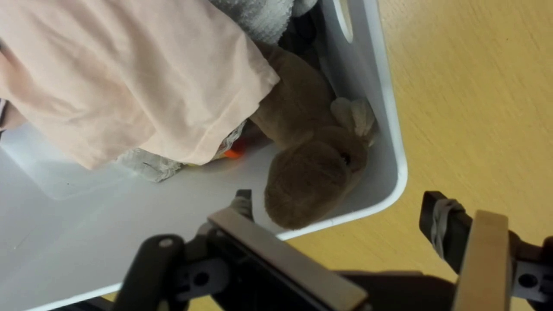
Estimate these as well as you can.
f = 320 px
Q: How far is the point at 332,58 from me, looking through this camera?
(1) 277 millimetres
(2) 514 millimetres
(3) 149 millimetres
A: 1
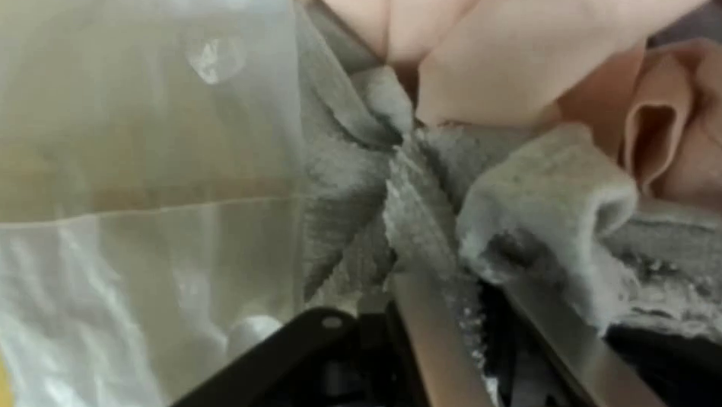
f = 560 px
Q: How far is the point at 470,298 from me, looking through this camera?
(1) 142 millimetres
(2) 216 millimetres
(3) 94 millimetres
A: 1
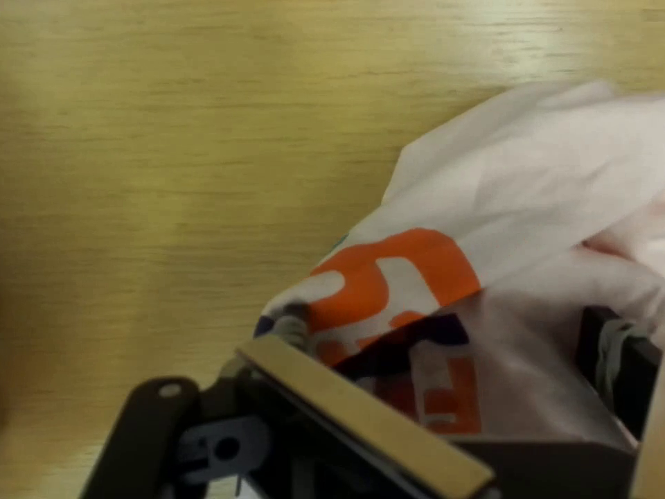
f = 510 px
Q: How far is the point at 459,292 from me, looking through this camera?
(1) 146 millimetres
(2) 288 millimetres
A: 1
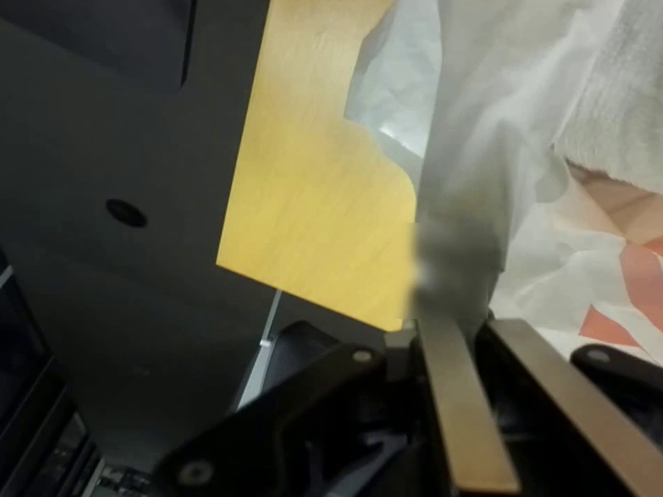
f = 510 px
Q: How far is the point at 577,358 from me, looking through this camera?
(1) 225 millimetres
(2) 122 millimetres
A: 2
